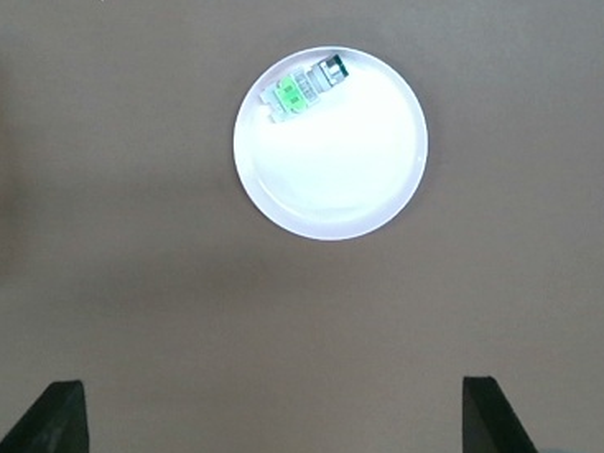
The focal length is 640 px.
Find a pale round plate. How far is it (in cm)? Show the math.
Position in the image: (333, 172)
Edges: (234, 143), (427, 143)
Size in pixels = 427 − 234 = 193 px
Physical size ≈ 18.4 cm
Distance = focal length × physical size ÷ size in pixels = 640 × 18.4 ÷ 193 = 61.0 cm
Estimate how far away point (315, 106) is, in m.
0.615
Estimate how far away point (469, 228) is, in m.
0.627
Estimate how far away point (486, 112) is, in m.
0.614
